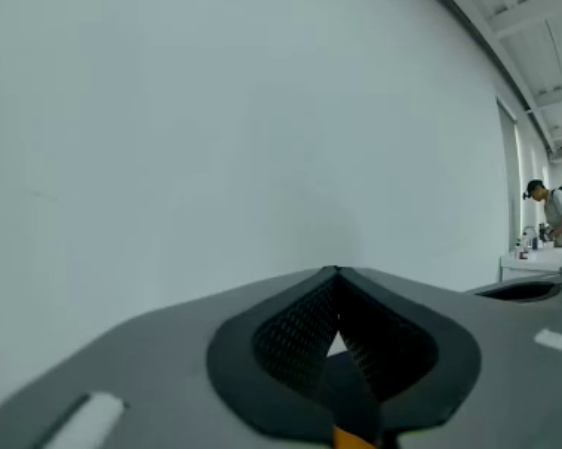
Measured from the camera, the farther of the point at x=372, y=131 and the point at x=205, y=141 is the point at x=372, y=131.
The distance from the camera to the point at x=239, y=175 is 505 millimeters.
The point at x=237, y=162 appears at a camera distance of 501 millimeters.
The point at x=533, y=159 lies at roughly 1934 millimeters from the camera.
